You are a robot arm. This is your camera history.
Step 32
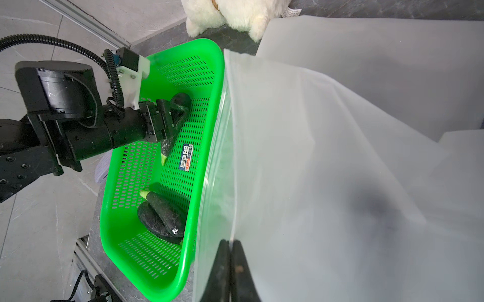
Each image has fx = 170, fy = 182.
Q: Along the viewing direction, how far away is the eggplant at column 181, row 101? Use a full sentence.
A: The distance from the camera to the eggplant at column 181, row 101 comes out to 36.6 cm.
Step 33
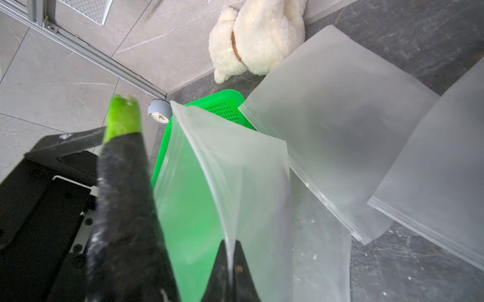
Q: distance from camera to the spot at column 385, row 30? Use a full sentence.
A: The spot at column 385, row 30 sits 26.2 cm from the camera.
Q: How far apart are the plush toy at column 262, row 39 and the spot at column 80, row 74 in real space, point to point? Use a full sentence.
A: The distance separating the plush toy at column 262, row 39 and the spot at column 80, row 74 is roughly 67.8 cm.
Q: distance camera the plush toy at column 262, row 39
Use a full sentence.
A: The camera depth at the plush toy at column 262, row 39 is 29.3 cm.
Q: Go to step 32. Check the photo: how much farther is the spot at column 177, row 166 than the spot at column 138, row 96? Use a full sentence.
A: Along the optical axis, the spot at column 177, row 166 is offset behind the spot at column 138, row 96 by 10.5 cm.
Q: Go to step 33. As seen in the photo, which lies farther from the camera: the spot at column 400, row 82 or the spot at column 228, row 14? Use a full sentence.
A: Of the spot at column 400, row 82 and the spot at column 228, row 14, the more distant from the viewpoint is the spot at column 228, row 14.
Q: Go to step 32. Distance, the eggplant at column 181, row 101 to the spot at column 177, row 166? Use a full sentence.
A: The spot at column 177, row 166 lies at a distance from the eggplant at column 181, row 101 of about 13.4 cm.
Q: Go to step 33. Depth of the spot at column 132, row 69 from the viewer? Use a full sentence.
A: The camera is separated from the spot at column 132, row 69 by 68.4 cm.
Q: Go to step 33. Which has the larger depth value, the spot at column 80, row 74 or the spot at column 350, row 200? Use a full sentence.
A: Looking at the spot at column 80, row 74 and the spot at column 350, row 200, the one further back is the spot at column 80, row 74.
